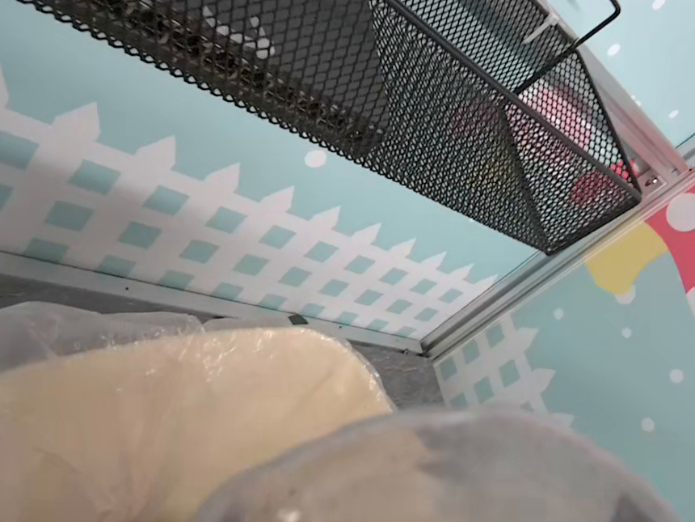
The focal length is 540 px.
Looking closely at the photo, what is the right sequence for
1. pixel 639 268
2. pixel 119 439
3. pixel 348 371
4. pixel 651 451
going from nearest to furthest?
pixel 119 439
pixel 348 371
pixel 651 451
pixel 639 268

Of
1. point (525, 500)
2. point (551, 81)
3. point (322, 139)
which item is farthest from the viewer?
point (551, 81)

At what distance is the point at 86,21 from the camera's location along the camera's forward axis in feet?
0.650

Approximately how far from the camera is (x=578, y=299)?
716mm

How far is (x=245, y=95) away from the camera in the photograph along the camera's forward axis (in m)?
0.239

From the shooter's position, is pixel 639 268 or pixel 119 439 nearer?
pixel 119 439

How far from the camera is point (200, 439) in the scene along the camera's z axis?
0.298 m

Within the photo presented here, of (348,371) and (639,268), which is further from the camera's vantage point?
(639,268)

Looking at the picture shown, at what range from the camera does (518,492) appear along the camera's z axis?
3.06 inches

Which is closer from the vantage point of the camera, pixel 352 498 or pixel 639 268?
pixel 352 498

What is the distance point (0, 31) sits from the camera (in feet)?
1.245

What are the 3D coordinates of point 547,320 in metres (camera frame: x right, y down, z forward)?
(0.288, 0.079, 0.745)

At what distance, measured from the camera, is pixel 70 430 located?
0.203 metres

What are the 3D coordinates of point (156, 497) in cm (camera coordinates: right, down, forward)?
(-10.2, 12.1, 32.9)

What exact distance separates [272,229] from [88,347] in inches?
15.83

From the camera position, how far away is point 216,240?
593 mm

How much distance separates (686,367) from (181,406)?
57.9 cm

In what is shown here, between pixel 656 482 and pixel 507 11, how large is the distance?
522 millimetres

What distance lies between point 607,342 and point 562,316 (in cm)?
7.2

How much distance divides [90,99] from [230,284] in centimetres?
27.1

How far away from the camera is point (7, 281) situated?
0.513m

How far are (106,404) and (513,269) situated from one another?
0.657 m

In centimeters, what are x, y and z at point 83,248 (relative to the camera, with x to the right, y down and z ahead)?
(-24.4, -1.3, 55.7)
